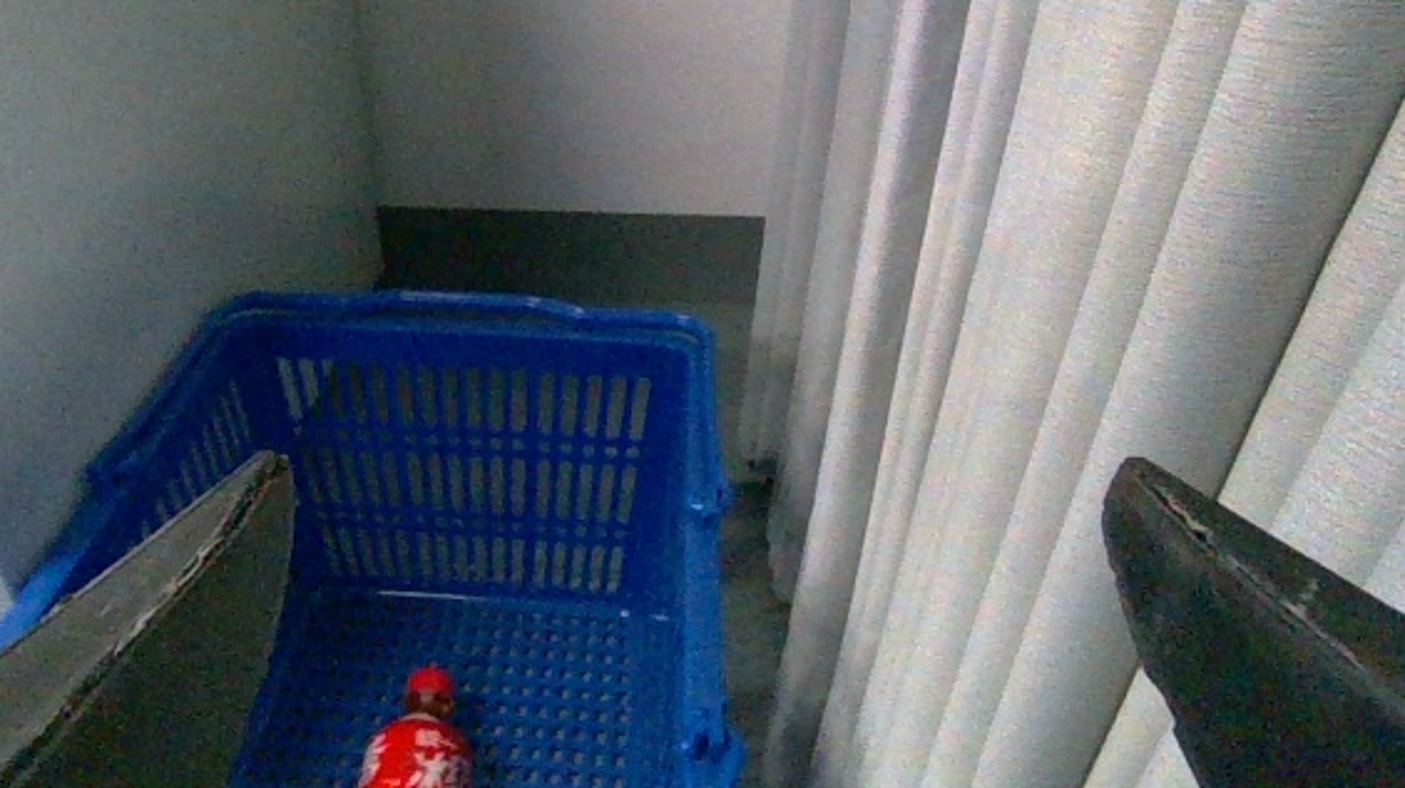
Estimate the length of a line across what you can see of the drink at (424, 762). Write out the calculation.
Real span ≈ 6.4 cm
Edge pixels: (363, 756), (470, 767)
Span in pixels = sqrt((470 - 363)^2 + (767 - 756)^2) = 108 px
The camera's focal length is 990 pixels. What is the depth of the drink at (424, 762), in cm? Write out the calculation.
Depth = focal length * real span / span in pixels = 990 * 6.4 / 108 = 58.7 cm
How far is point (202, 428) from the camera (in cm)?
58.2
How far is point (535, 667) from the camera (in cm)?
68.8
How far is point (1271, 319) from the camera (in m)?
0.26
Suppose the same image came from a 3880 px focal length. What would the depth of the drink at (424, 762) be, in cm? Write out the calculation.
Depth = focal length * real span / span in pixels = 3880 * 6.4 / 108 = 229.9 cm
